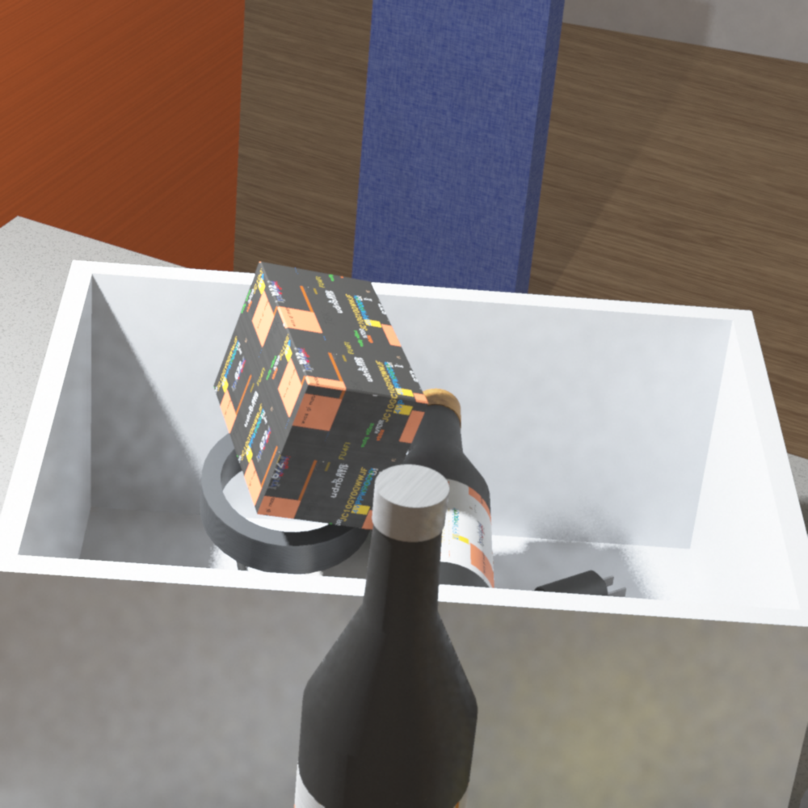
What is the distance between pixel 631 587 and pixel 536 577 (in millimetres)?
58

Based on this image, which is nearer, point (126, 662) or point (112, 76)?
point (126, 662)

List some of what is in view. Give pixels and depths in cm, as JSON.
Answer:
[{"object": "box", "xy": [316, 395], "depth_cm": 110.7}]

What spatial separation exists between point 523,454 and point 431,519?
46.3 cm

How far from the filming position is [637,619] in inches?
40.94

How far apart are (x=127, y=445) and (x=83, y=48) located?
35.82 inches

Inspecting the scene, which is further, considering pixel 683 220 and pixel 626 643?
pixel 683 220

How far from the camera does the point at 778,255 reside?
147.04 inches

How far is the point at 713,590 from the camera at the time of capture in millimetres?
1282

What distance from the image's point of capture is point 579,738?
3.544 ft

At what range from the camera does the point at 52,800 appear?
3.627ft

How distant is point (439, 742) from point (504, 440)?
432 millimetres

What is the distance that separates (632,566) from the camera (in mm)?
1353

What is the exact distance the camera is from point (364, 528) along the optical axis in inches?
47.47

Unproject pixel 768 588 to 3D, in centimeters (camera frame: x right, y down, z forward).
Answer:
(18.8, 9.5, 112.8)

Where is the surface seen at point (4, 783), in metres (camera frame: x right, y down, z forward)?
(-0.201, 0.190, 1.100)

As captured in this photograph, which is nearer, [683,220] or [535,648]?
[535,648]

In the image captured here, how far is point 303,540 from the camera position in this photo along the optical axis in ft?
3.871
